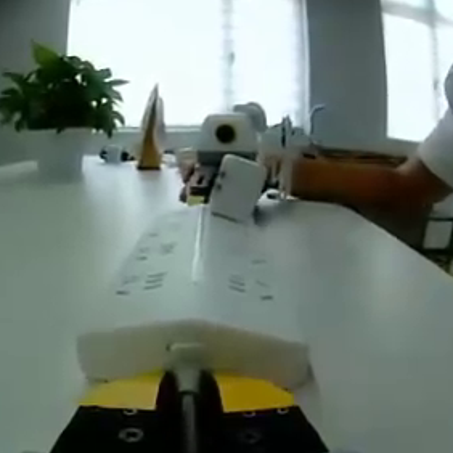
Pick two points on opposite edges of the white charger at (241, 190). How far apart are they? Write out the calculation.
Physical span ≈ 4.8 cm
Edge pixels: (213, 182), (260, 196)
Apparent span = √((260 − 213)² + (196 − 182)²) = 49 px
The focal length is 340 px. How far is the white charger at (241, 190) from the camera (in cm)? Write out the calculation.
Distance from the camera = focal length × physical span / apparent span = 340 × 4.8 / 49 = 33.3 cm
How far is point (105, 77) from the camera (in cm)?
84.3
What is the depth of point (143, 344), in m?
0.112
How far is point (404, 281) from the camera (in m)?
0.213
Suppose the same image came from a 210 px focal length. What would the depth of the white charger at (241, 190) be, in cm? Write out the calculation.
Distance from the camera = focal length × physical span / apparent span = 210 × 4.8 / 49 = 20.6 cm
